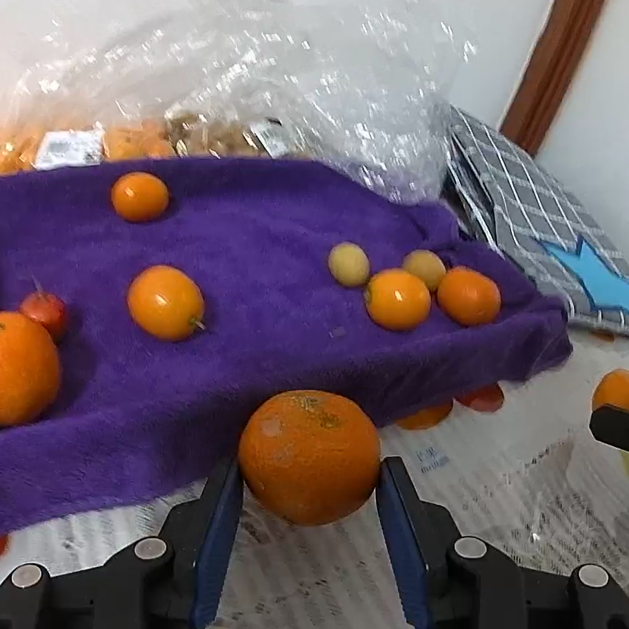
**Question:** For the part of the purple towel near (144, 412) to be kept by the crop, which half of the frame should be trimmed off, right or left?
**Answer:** Right

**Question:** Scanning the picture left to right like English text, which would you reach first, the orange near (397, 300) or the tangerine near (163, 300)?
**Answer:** The tangerine

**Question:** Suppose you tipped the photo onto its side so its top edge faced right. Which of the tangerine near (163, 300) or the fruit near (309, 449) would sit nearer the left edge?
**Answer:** The fruit

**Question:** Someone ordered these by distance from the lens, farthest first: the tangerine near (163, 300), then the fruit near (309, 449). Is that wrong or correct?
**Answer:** Correct

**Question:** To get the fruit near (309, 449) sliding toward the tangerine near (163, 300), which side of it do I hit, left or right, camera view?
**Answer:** Right

